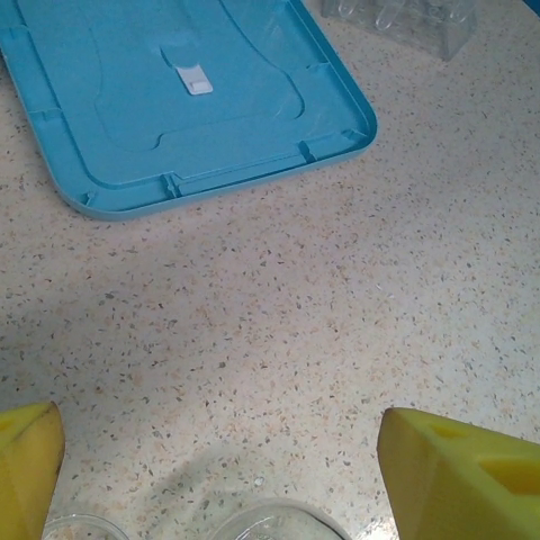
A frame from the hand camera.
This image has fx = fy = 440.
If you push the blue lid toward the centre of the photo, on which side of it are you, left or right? left
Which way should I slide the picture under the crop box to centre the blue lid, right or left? right
